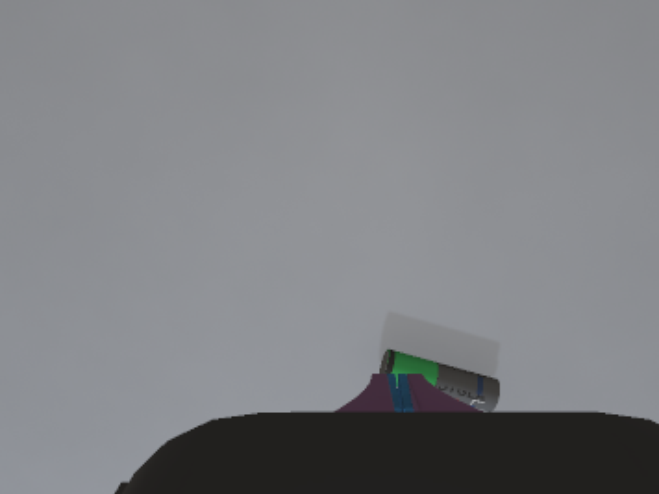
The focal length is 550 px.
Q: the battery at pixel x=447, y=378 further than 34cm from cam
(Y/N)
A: N
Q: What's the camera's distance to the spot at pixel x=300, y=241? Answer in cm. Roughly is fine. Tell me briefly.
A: Its depth is about 23cm.
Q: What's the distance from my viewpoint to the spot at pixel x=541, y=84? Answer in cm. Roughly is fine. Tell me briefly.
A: Approximately 22cm.
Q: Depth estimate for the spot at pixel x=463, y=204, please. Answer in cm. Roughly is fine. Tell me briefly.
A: Its depth is about 23cm.
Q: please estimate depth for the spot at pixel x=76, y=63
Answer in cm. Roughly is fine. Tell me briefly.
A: About 22cm from the camera.
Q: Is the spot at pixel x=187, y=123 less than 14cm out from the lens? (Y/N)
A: N
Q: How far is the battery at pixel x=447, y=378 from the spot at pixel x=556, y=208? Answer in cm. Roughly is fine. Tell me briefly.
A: approx 8cm
